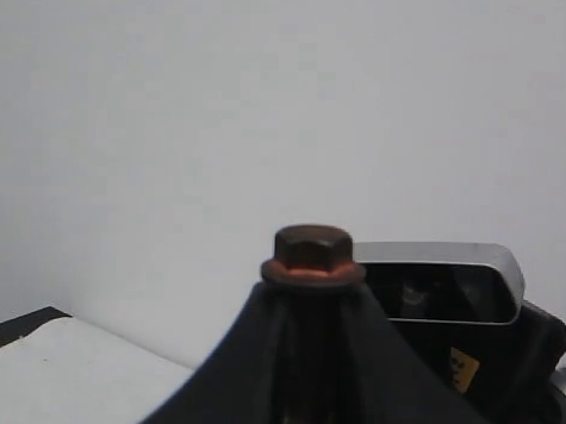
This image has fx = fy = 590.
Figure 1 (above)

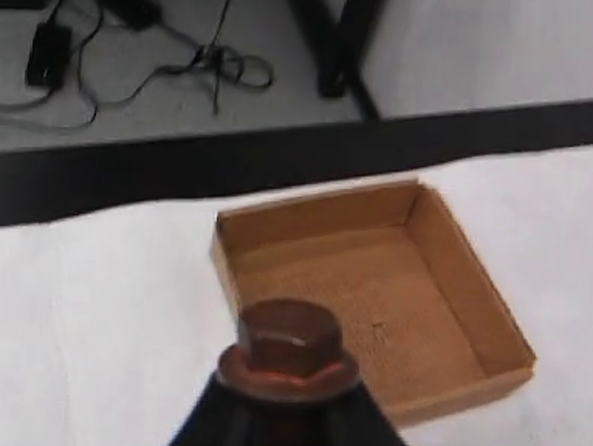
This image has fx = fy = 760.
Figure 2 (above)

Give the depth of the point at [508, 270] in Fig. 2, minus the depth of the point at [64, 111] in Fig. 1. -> -9.2 inches
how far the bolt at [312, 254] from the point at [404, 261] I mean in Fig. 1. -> approx. 4.6 inches
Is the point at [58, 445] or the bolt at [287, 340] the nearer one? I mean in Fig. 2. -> the bolt at [287, 340]
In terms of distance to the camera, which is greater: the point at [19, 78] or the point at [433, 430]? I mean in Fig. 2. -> the point at [19, 78]
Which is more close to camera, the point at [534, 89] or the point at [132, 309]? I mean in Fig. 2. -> the point at [132, 309]
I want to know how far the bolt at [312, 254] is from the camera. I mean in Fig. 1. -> approx. 4.2 inches
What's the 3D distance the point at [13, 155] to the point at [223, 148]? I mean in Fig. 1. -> approx. 13.1 inches
